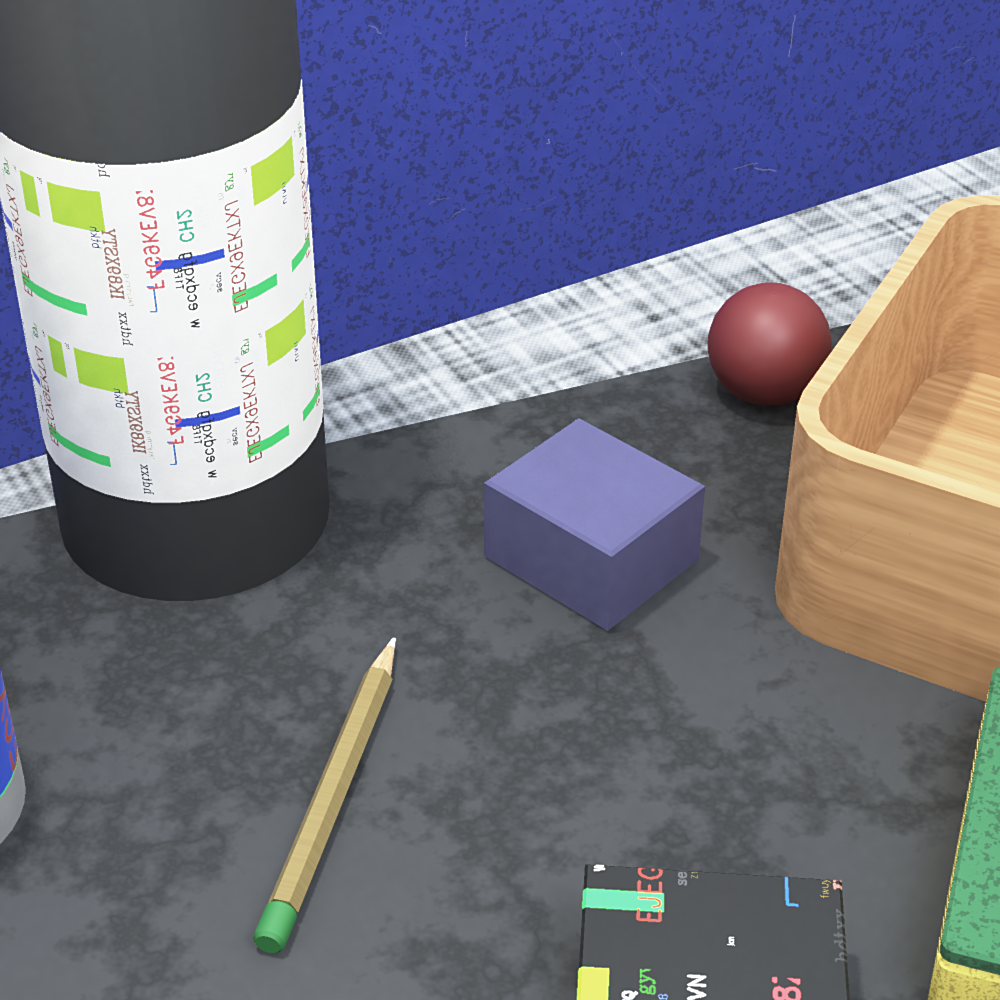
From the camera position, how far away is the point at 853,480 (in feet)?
1.86

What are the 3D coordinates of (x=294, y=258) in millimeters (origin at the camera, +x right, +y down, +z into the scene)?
(-59, -70, 573)

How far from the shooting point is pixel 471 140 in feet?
3.65

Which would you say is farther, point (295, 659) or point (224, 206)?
point (295, 659)

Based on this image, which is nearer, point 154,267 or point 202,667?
point 154,267

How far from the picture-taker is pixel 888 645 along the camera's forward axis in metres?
0.59

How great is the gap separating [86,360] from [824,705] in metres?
0.24

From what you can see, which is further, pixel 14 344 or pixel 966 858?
pixel 14 344

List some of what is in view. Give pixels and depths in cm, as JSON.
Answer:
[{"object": "block", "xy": [593, 522], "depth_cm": 60.2}, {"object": "pencil", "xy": [324, 807], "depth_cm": 54.5}]

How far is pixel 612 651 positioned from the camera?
0.60 m

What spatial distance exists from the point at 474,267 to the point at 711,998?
742 mm

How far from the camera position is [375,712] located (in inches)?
22.71

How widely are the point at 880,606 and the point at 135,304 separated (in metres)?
0.23

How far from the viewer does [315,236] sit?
109.4cm

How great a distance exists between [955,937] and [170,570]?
0.860ft

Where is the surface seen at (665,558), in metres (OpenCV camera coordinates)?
(0.051, 0.018, 0.618)

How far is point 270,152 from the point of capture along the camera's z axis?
21.40 inches

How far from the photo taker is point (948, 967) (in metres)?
0.49
